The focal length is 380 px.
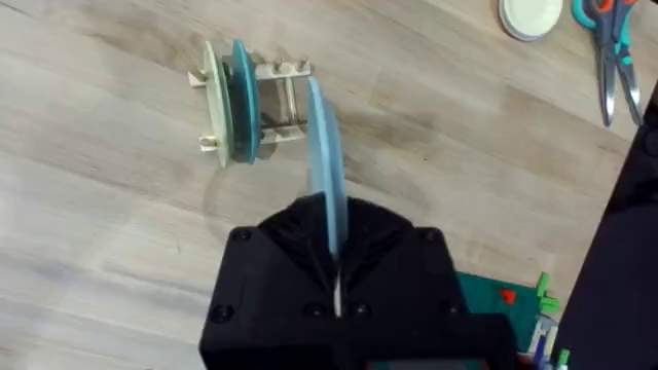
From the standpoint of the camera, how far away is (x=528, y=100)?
1.580 ft

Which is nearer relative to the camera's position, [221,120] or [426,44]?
[221,120]

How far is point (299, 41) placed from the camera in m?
0.416

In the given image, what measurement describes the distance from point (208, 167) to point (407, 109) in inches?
9.42

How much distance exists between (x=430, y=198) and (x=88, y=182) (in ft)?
1.257

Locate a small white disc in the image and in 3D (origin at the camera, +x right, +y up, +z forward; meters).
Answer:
(532, 15), at (0.238, 0.197, 0.450)

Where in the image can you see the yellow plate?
(215, 103)

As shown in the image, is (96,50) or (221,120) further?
(96,50)

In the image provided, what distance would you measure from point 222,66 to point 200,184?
15.4cm

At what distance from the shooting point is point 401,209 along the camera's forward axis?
1.517 feet

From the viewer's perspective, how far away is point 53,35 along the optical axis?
368 millimetres

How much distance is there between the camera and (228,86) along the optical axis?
314 mm

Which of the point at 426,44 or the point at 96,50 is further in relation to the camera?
the point at 426,44

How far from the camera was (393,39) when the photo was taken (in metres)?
0.437

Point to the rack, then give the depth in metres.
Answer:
[269, 101], 0.417 metres

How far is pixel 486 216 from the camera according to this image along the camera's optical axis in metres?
0.487

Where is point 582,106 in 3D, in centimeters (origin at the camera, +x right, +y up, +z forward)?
(33.1, 9.7, 49.9)

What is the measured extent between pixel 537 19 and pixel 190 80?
0.407m

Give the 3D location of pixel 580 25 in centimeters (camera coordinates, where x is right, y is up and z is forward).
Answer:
(31.8, 19.9, 48.3)

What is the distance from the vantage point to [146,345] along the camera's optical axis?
0.420m
